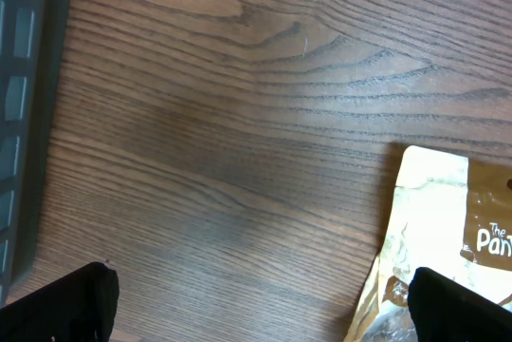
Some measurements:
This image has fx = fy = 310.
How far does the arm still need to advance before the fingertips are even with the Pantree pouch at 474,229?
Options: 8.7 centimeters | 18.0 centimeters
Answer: 8.7 centimeters
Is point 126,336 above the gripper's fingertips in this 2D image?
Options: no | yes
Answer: no
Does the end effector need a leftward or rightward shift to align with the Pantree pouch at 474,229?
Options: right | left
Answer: right
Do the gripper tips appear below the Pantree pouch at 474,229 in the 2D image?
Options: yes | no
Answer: yes
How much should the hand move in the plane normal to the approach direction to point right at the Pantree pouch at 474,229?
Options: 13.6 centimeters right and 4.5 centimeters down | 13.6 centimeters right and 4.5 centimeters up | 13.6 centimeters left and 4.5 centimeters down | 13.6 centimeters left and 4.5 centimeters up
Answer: 13.6 centimeters right and 4.5 centimeters down
